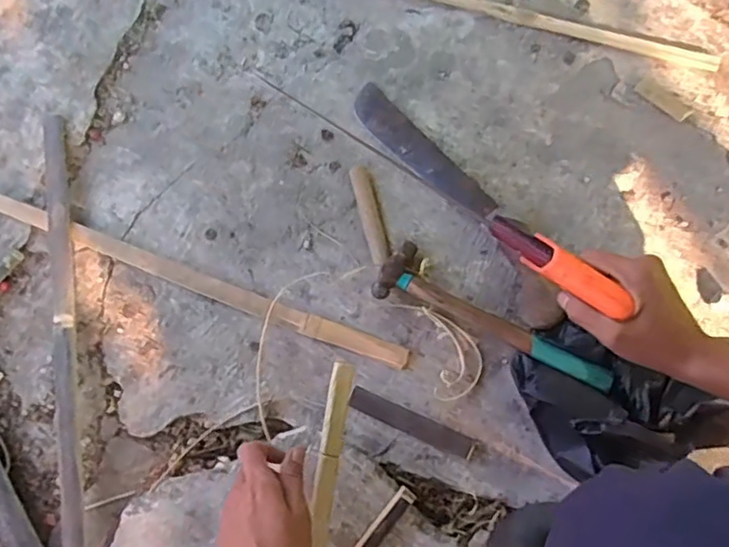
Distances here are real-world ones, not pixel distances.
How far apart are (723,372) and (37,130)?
897mm

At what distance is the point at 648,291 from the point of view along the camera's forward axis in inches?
20.00

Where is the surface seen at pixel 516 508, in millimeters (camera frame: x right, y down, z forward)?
(163, 252, 660)

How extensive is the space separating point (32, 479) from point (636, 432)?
687 millimetres

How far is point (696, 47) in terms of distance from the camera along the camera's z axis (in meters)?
0.814

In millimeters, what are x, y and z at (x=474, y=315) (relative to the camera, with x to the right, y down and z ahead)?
(126, 48, 706)

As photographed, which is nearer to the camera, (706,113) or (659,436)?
(659,436)

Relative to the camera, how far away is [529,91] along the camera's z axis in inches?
32.58

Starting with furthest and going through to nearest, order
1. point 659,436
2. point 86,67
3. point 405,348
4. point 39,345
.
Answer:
point 86,67, point 39,345, point 405,348, point 659,436

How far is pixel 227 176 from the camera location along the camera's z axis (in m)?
0.828

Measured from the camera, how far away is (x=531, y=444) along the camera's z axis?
67.9cm

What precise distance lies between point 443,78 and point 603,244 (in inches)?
12.31

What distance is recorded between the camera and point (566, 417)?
64.6cm

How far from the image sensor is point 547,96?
820mm

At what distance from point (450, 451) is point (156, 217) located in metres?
0.481

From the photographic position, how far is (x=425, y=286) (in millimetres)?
717

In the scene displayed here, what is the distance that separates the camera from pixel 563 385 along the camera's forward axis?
658 millimetres

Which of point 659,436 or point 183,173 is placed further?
point 183,173

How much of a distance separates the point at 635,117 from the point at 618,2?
18.3 centimetres

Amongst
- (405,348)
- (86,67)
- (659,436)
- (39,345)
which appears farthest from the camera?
(86,67)

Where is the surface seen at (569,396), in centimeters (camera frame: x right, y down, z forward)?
(21.6, 13.0, 64.9)

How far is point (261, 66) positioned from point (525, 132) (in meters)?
0.393
